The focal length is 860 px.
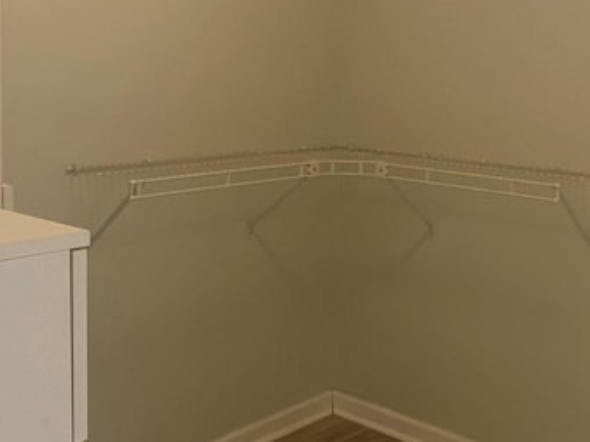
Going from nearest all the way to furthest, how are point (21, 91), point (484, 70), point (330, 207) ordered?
point (21, 91), point (484, 70), point (330, 207)

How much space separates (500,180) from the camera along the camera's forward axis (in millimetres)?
2926

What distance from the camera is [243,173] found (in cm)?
310

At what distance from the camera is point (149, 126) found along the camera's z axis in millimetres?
2815

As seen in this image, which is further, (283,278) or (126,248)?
(283,278)

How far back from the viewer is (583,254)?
2.76 metres

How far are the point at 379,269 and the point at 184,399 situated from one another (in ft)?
2.93

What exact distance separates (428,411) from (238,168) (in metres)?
1.19

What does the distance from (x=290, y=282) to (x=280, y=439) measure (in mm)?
601

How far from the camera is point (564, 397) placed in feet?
9.51

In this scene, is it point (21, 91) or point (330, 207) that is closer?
point (21, 91)

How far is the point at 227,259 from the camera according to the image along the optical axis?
3.14 m

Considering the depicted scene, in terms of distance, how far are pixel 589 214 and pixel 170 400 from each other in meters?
1.54

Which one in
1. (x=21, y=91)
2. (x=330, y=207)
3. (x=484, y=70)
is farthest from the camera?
(x=330, y=207)

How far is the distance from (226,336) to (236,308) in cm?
11

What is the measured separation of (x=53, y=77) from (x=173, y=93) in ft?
1.43

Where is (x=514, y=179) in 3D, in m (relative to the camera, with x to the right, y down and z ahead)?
(0.75, -0.14, 2.89)

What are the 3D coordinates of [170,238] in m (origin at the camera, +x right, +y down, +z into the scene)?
(-0.41, 0.05, 2.95)

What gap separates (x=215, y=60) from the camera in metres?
2.97

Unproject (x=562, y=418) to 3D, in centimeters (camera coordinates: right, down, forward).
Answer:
(92, 68, 292)

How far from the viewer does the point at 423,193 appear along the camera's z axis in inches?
126

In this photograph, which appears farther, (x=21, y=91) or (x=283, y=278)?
(x=283, y=278)

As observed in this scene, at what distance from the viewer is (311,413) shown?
11.7 feet
